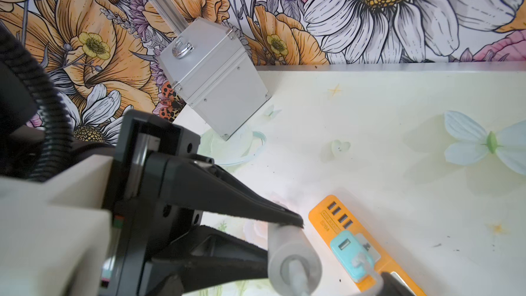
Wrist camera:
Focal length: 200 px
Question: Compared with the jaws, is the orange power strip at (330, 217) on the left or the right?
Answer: right

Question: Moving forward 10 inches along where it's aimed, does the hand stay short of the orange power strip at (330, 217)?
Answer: no

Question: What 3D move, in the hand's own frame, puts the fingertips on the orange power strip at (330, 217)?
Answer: 2.8 inches to the right, then 3.5 inches down, then 6.0 inches forward

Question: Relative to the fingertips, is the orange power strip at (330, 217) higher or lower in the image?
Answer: higher

